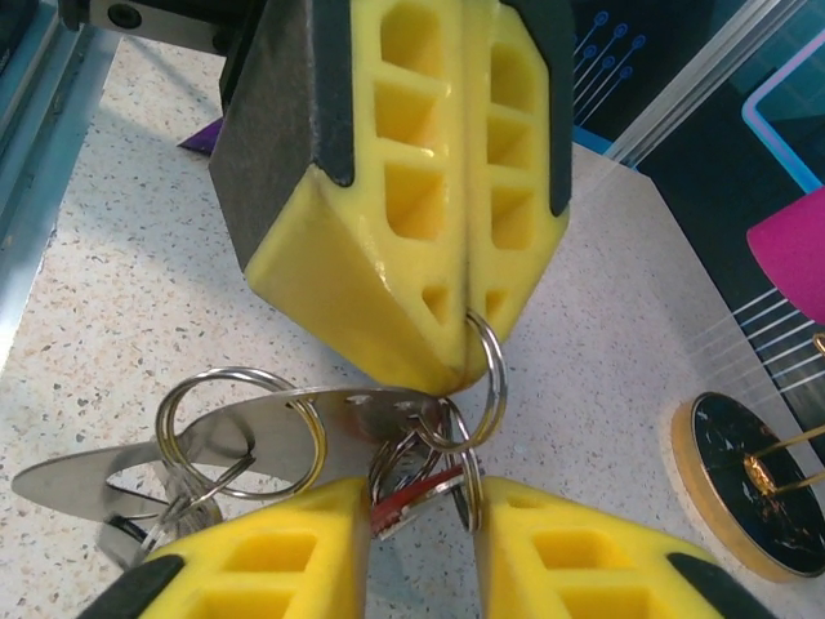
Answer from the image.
Q: How much reach is still needed along the approach axis to get level with the red key @ <413, 497>? Tell me briefly.
A: Roughly 0.5 cm.
